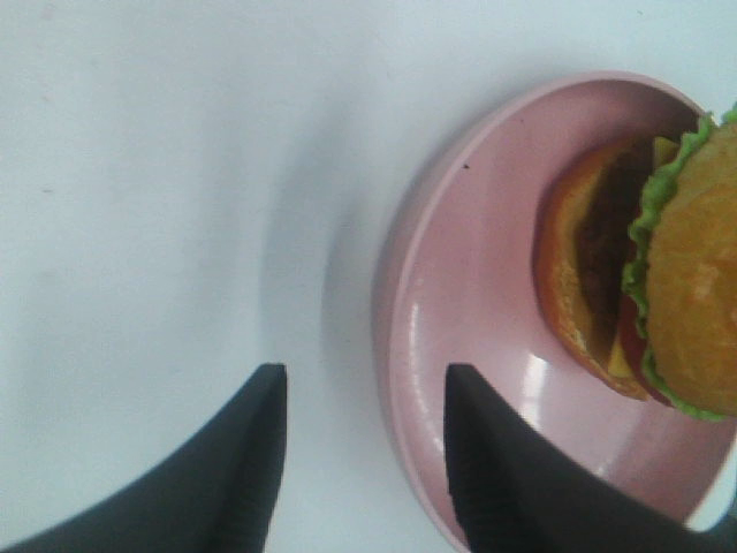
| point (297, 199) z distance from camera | 20 cm. |
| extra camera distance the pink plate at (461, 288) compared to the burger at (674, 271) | 5 cm. |
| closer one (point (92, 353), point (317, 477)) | Point (92, 353). |
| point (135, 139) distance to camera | 18 cm. |
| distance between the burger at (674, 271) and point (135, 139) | 17 cm. |
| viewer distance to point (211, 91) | 19 cm. |
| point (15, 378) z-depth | 17 cm. |
